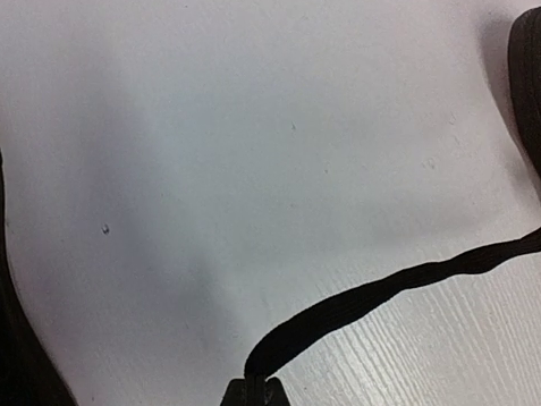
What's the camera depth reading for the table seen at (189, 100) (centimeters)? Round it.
20 cm from the camera.

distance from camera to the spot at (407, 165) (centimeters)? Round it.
The spot at (407, 165) sits about 20 cm away.

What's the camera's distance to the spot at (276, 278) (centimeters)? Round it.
That's 18 cm.

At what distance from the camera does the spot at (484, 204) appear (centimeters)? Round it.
About 19 cm from the camera.

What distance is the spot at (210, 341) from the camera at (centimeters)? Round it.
Its depth is about 18 cm.

